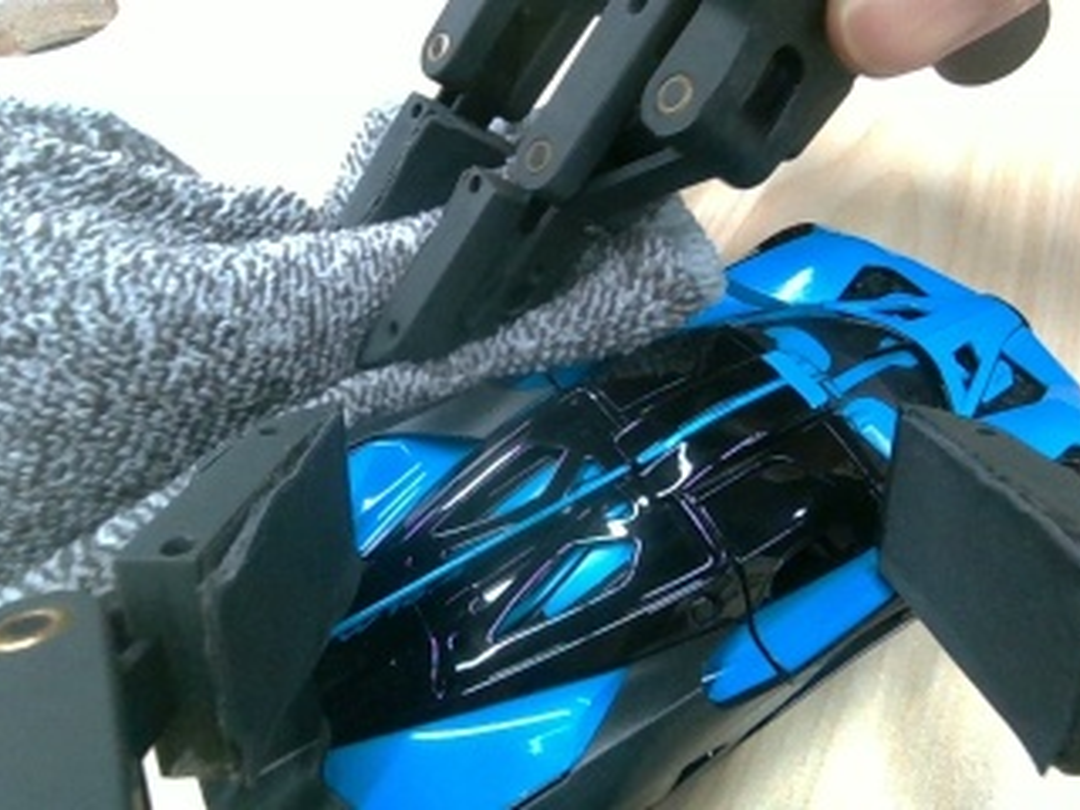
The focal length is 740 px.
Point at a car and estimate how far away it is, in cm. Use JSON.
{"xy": [622, 585], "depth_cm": 9.1}
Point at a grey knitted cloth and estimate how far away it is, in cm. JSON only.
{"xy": [96, 305], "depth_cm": 9.9}
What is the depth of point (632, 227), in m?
0.110
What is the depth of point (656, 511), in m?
0.093
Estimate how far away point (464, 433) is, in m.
0.108
